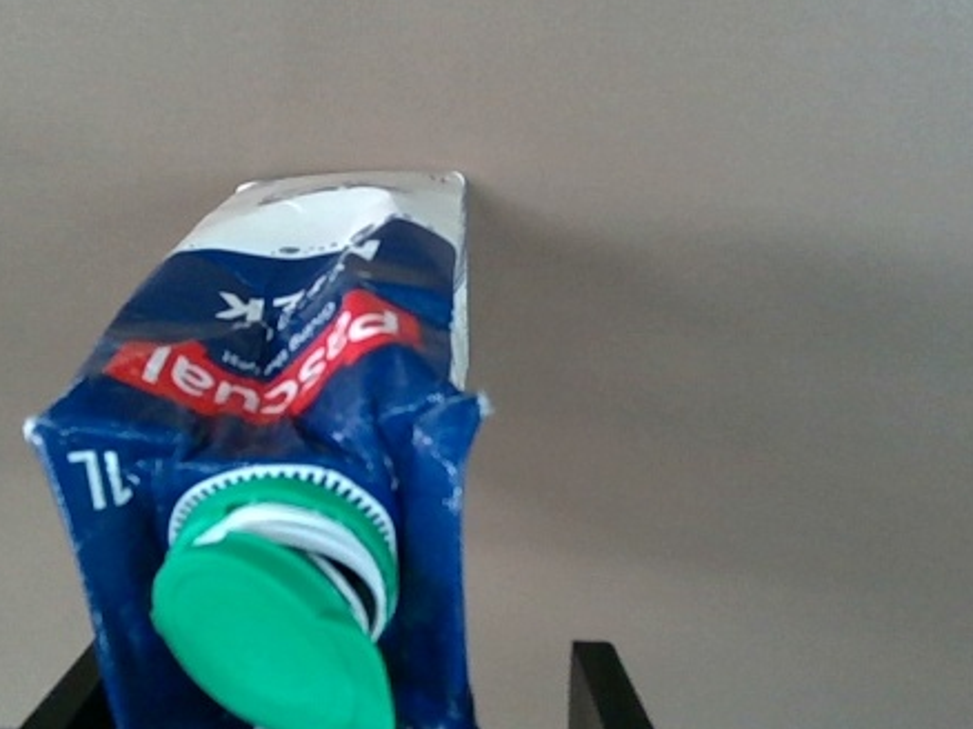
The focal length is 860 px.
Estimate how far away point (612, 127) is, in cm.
27.2
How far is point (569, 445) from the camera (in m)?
0.312
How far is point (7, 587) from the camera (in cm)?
34.4
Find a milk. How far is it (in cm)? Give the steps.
Pixel: (301, 467)
Edges: (73, 549), (463, 513)
Size in the image = √((463 − 73)² + (549 − 513)²) = 392 px
True size ≈ 5.0 cm
Depth = focal length × true size ÷ size in the image = 860 × 5.0 ÷ 392 = 11.0 cm
